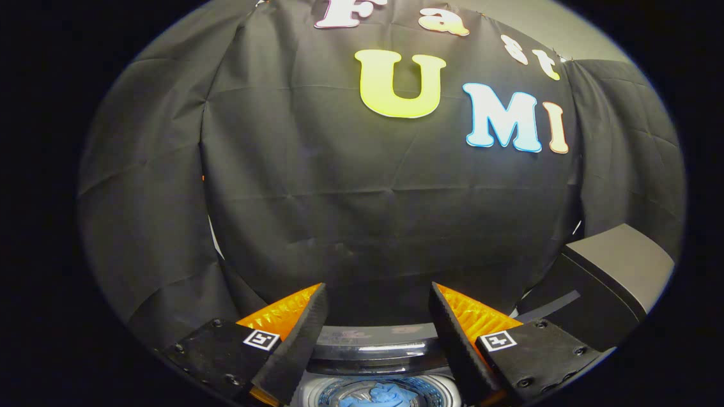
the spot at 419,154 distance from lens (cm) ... 65.3
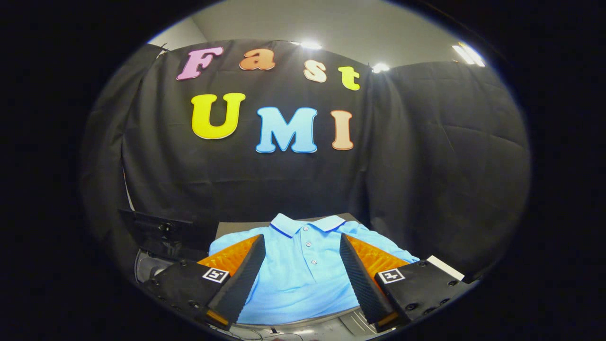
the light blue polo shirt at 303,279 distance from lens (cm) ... 18.5
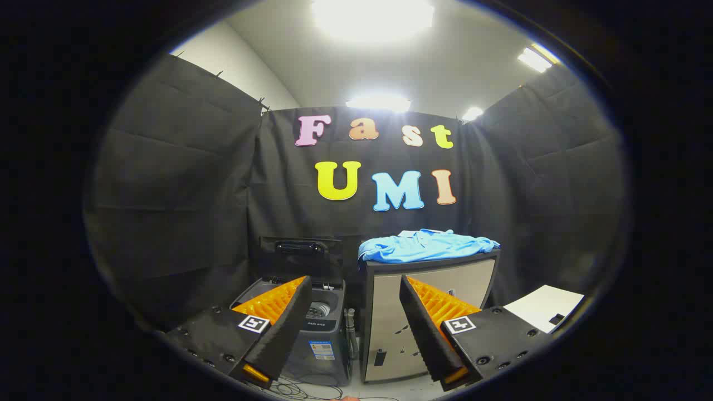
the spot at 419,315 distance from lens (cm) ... 9.2
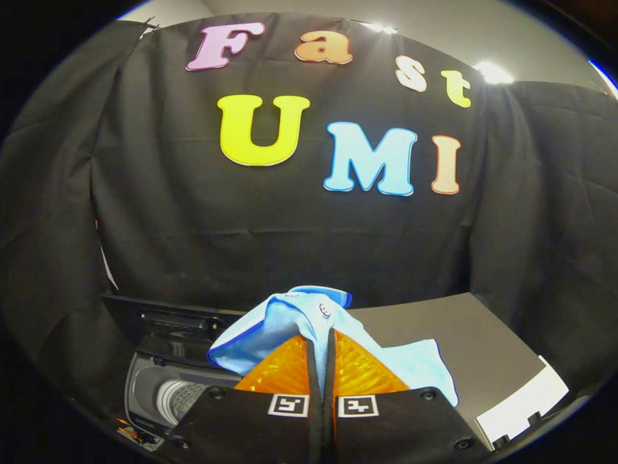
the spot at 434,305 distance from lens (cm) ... 38.4
